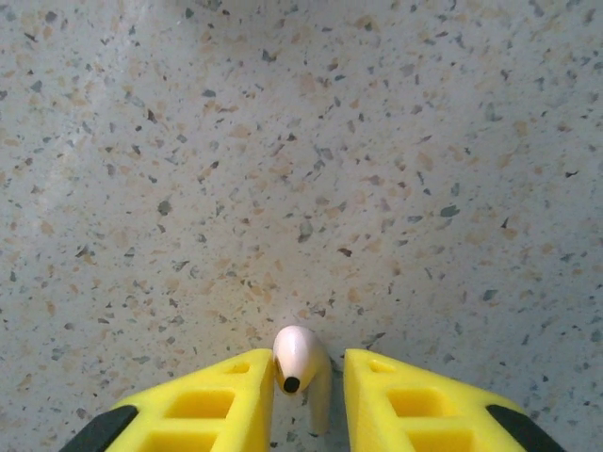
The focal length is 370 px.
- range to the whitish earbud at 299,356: 87 mm
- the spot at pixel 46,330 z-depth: 98 mm
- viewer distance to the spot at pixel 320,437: 106 mm
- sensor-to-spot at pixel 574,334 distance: 104 mm
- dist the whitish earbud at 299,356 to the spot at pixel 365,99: 65 mm
